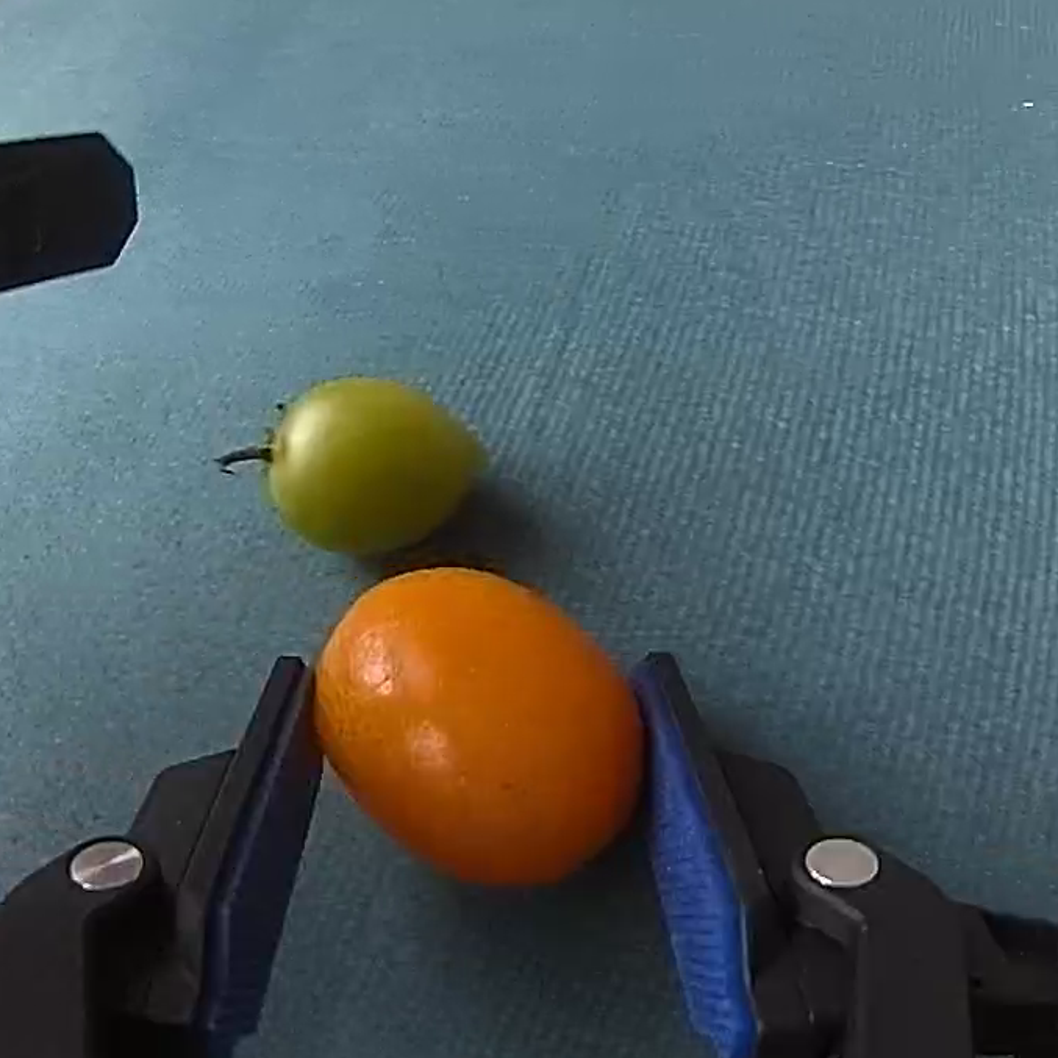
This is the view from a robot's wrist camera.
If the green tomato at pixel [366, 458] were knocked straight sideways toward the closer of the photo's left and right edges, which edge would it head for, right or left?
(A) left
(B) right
(A) left

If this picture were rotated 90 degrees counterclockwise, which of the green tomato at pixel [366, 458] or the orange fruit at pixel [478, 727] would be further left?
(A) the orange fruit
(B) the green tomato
(B) the green tomato

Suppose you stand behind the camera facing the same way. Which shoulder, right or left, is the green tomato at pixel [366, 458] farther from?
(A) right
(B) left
(A) right

